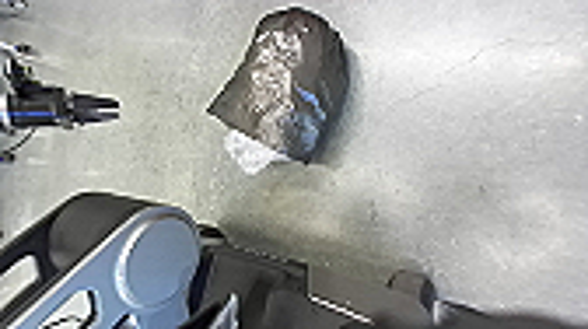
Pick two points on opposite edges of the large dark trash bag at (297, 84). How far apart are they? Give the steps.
Actual span ≈ 24.1 cm
Opposite edges: (245, 54), (339, 109)
Span in the image = √((339 - 245)² + (109 - 54)²) = 109 px
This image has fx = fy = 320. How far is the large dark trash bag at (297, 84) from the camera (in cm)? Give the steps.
Distance from the camera = focal length · actual span / span in the image = 320 · 24.1 / 109 = 70.8 cm
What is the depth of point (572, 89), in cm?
55.1
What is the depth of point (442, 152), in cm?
65.4
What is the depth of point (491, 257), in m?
0.59
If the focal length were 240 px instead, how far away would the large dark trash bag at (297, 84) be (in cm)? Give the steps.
Distance from the camera = focal length · actual span / span in the image = 240 · 24.1 / 109 = 53.1 cm
